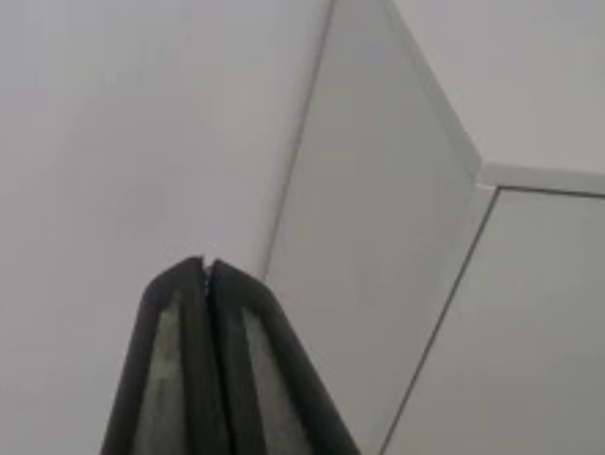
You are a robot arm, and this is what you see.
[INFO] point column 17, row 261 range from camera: 66cm.
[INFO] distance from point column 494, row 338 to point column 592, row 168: 8cm.
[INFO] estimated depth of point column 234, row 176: 64cm.
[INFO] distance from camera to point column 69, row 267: 67cm.
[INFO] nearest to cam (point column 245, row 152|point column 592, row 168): Point column 592, row 168.
